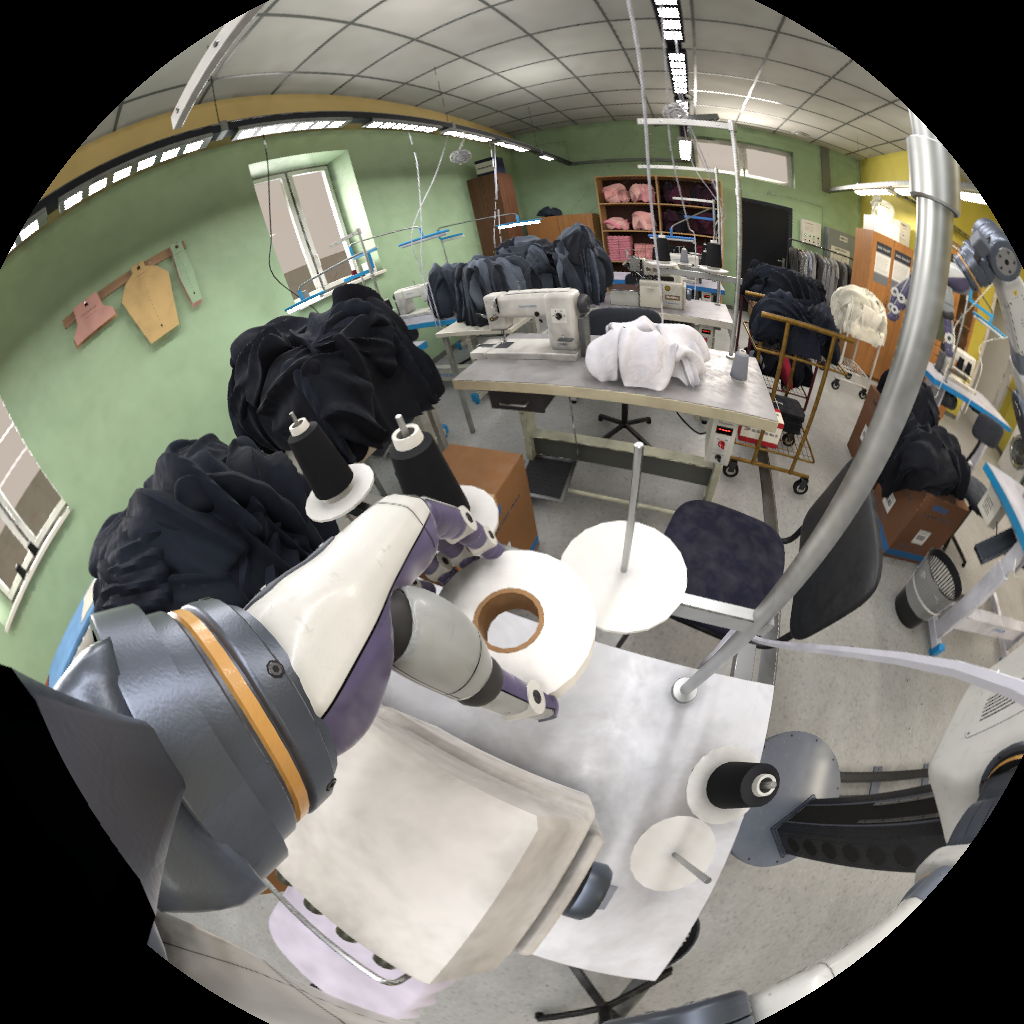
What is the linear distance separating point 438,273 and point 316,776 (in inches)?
106.63

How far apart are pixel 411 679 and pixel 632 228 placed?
6.204 metres

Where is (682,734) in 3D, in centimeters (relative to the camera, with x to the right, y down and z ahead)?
(26.1, 34.0, 39.9)

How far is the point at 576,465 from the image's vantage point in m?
2.017

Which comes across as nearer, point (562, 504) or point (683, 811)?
point (683, 811)

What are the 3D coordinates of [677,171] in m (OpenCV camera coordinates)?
(2.447, -5.034, 2.787)

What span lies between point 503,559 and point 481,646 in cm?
10.2

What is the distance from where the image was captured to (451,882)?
130mm

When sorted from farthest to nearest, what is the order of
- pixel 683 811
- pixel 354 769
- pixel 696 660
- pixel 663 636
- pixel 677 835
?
pixel 663 636 > pixel 696 660 > pixel 683 811 > pixel 677 835 > pixel 354 769

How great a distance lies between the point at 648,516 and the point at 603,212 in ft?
16.806

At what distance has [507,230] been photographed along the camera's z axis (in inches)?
134.59

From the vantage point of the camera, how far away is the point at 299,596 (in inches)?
2.69

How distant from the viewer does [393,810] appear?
17.2 cm

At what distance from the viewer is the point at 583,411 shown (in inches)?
95.14

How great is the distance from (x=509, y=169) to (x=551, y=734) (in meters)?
6.757

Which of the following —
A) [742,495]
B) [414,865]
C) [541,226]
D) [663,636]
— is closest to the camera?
[414,865]

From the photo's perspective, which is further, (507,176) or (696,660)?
(507,176)

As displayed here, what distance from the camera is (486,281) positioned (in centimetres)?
157.0

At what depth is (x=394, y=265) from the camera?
106.59 inches

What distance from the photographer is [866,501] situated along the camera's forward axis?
46.8cm

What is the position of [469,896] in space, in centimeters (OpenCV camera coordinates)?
(-2.8, 25.8, 12.1)

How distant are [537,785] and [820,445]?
110.67 inches

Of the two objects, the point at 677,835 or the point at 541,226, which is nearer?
the point at 677,835
